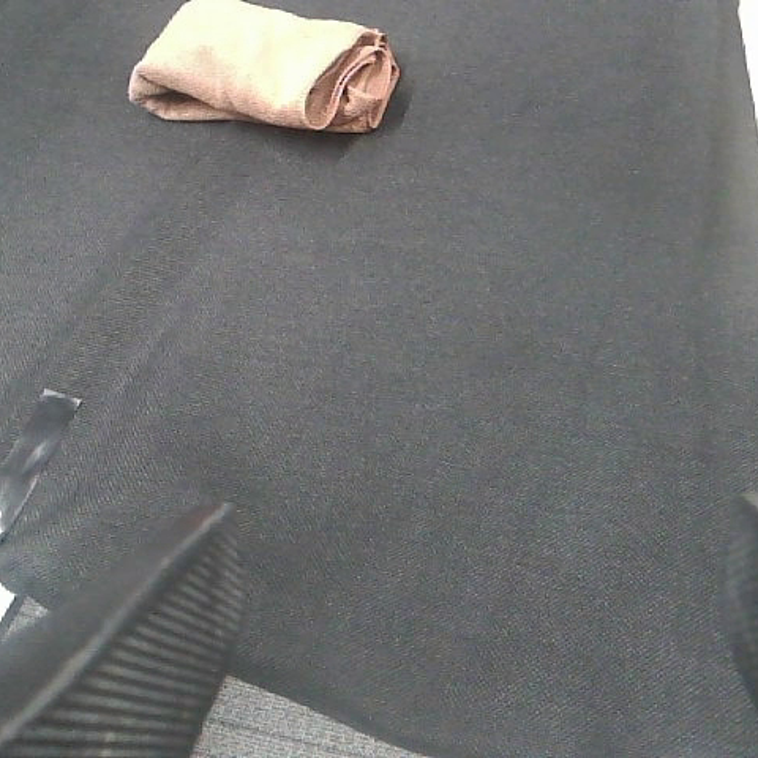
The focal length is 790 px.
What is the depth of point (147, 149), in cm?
54.4
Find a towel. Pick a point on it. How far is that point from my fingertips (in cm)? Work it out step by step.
Where the fingertips would meet: at (478, 557), depth ≈ 12.0 cm
Towel: at (229, 59), depth ≈ 53.8 cm
Forward = object depth - fingertip depth = 53.8 - 12.0 = 41.8 cm
Right of the fingertips ≈ -16.8 cm
Down from the fingertips ≈ -22.9 cm
Distance = sqrt(forward^2 + right^2 + down^2) = sqrt(41.8^2 + (-16.8)^2 + (-22.9)^2) = 50.5 cm
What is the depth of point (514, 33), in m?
0.61
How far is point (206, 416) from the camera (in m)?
0.41
